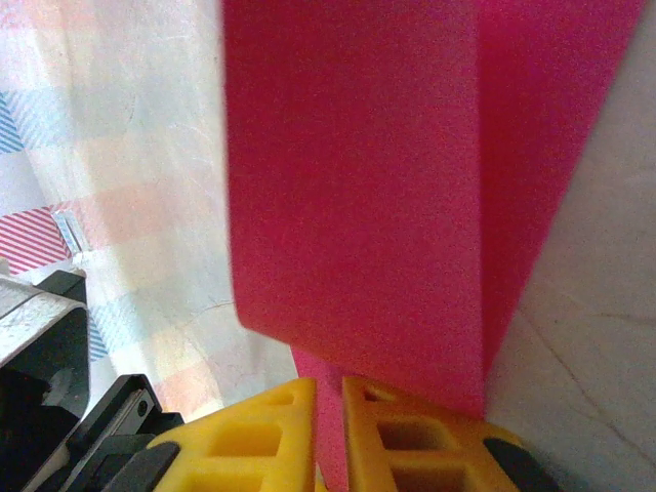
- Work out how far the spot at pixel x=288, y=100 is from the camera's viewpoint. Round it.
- 3 in
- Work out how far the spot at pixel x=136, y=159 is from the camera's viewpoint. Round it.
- 7 in
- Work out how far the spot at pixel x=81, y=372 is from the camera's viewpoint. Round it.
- 4 in
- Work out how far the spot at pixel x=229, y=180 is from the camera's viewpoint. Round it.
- 4 in
